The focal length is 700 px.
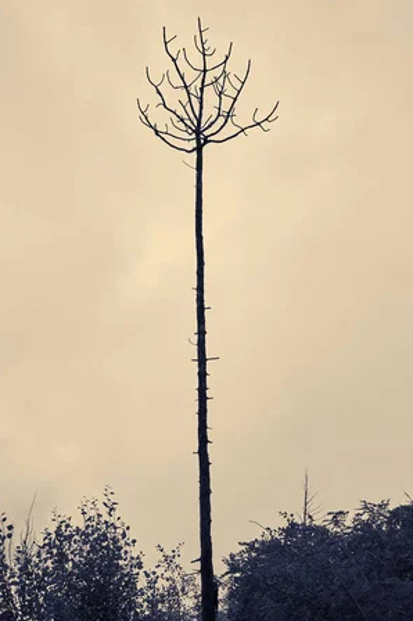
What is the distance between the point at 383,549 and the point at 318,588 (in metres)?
1.68

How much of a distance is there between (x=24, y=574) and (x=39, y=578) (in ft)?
0.95

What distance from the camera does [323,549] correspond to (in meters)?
11.3

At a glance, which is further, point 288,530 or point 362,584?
point 288,530

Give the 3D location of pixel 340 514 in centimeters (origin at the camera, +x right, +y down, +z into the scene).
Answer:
(242, 370, 1245)

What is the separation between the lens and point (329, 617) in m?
10.3

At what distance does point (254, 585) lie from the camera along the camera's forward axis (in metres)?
11.3

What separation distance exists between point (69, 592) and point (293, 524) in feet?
14.7

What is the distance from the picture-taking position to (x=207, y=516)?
12.9m

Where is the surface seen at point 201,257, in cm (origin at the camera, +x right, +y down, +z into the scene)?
(-10, -106, 1413)

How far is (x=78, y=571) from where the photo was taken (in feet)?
43.5

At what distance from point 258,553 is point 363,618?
2398 mm

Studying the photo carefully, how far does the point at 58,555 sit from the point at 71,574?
44cm

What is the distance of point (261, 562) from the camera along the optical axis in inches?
460

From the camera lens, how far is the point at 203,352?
13.5m

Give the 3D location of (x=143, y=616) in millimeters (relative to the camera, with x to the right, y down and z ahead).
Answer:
(-1270, 6153, 13779)

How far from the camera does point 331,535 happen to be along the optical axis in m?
12.0

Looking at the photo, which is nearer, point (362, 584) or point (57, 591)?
point (362, 584)

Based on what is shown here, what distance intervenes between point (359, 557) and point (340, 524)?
1.10 metres

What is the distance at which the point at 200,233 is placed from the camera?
561 inches
